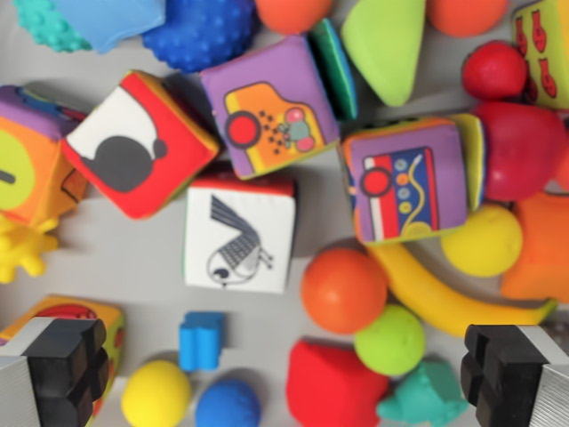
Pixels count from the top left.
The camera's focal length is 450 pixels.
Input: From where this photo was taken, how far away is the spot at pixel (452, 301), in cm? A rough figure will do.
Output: 39
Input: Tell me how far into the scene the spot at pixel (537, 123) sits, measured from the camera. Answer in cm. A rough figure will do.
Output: 32
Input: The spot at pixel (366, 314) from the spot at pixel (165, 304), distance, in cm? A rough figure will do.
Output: 19
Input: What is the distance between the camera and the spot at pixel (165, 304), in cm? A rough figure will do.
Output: 43
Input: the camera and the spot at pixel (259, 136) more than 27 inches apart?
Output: no
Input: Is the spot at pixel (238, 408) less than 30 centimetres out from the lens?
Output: no
